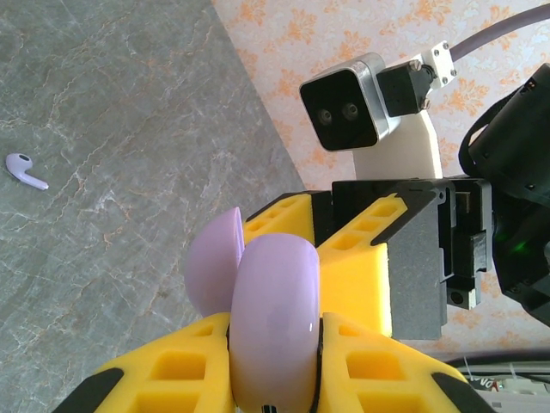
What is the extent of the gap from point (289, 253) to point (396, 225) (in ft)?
0.200

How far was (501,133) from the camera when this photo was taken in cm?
18.6

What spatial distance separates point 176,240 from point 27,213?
0.134 m

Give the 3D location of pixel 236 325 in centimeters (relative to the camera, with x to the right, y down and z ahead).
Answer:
(-0.7, 2.5, 7.1)

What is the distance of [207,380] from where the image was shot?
6.1 cm

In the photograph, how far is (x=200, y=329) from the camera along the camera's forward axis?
0.080 m

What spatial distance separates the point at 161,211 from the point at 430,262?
0.275 m

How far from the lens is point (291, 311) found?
69mm

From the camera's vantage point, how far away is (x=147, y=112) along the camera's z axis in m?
0.363

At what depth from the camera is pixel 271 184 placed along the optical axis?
525 millimetres

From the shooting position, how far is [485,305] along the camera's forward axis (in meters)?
0.656

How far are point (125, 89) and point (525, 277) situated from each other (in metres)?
0.377

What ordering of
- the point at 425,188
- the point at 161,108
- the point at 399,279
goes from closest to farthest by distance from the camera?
the point at 399,279, the point at 425,188, the point at 161,108

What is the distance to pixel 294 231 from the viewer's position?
17.7 centimetres

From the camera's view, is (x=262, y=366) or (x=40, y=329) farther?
(x=40, y=329)

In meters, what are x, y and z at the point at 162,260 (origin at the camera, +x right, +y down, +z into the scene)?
(-0.105, 0.052, 0.329)

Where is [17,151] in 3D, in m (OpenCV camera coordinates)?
(-0.190, -0.042, 0.251)

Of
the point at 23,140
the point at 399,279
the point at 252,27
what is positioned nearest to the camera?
the point at 399,279

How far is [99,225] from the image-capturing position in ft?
0.940

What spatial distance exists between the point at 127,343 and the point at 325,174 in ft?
1.568

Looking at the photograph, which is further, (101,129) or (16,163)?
(101,129)

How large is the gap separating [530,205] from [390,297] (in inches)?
5.87
